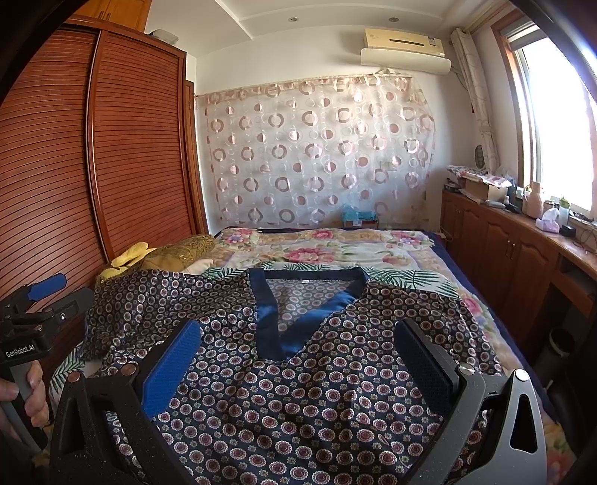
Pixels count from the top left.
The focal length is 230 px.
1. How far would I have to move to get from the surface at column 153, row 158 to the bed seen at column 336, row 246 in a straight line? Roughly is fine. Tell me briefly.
~1.1 m
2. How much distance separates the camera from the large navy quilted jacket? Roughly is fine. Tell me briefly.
The camera can't see the large navy quilted jacket from here.
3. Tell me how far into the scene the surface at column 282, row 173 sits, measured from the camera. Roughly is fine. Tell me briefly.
Its depth is about 2.1 m.
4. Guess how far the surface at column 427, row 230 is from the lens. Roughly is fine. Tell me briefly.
I'd estimate 2.0 m.
